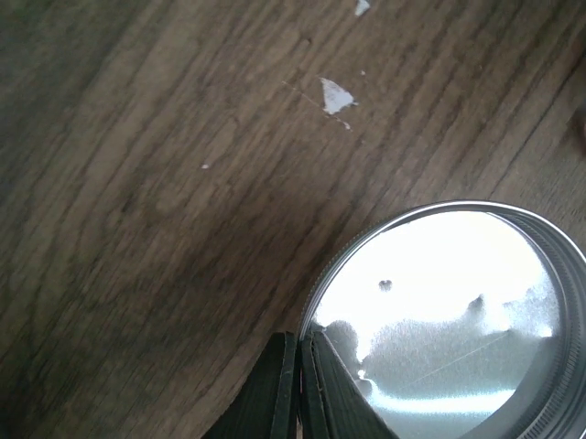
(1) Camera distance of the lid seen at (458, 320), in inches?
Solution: It's about 4.1 inches away.
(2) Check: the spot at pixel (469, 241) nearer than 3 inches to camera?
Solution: No.
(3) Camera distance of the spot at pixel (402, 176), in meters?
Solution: It's about 0.150 meters away.
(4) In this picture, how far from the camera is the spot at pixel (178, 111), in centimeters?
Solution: About 14.0 centimeters.
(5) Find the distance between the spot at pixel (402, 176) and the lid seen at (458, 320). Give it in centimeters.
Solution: It's about 6.7 centimeters.
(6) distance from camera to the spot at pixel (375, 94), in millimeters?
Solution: Maybe 149 millimeters.
